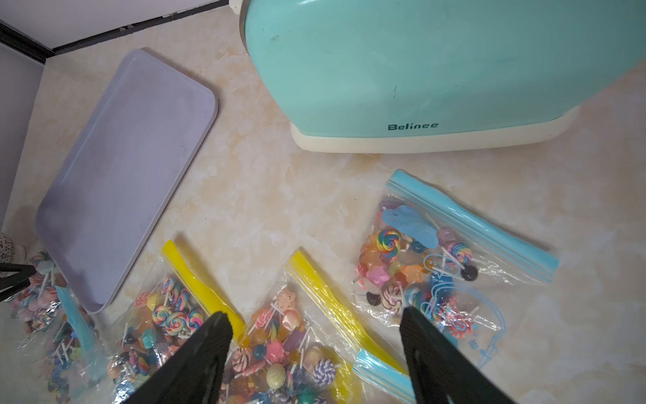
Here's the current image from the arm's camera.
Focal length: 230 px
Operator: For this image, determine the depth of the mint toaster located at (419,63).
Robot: 0.141 metres
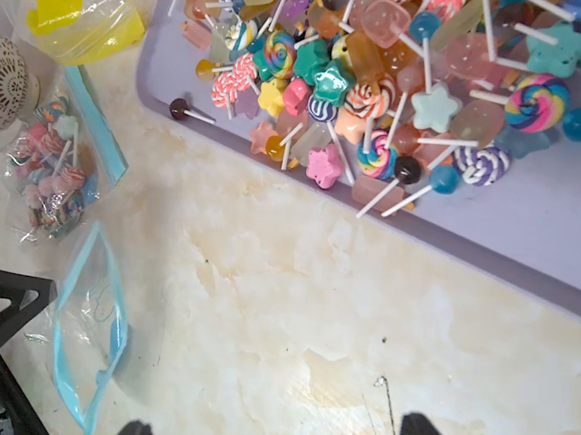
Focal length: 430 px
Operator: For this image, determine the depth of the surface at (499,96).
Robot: 0.201 metres
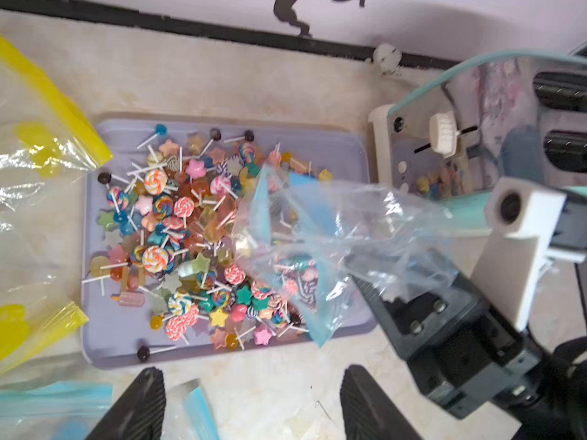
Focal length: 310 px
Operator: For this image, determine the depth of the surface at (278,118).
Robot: 0.445 metres
